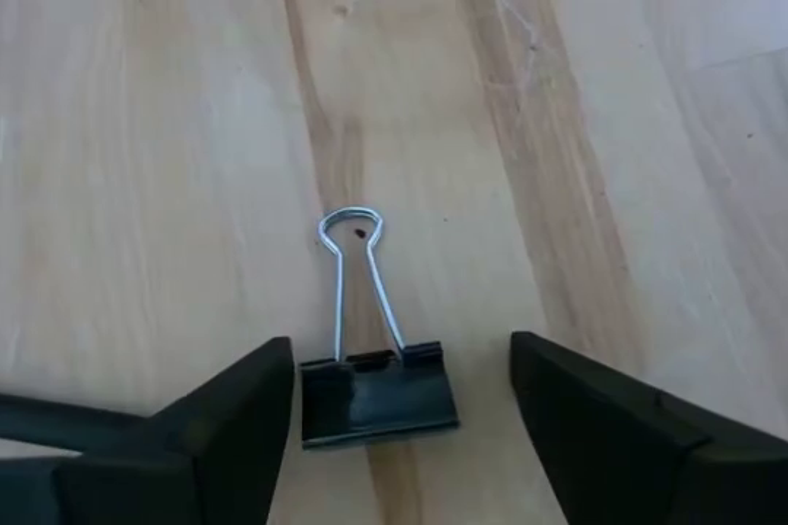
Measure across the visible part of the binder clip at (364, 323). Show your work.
True span ≈ 5.3 cm
Opposite edges: (347, 207), (382, 441)
Span in the image = √((382 - 347)² + (441 - 207)²) = 237 px
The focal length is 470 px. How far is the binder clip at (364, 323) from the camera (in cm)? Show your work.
Depth = focal length · true span / span in the image = 470 · 5.3 / 237 = 10.5 cm
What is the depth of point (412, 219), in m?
0.11
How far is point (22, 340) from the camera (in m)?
0.11
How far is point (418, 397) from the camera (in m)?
0.10
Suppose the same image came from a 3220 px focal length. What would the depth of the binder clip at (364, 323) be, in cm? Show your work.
Depth = focal length · true span / span in the image = 3220 · 5.3 / 237 = 72.0 cm
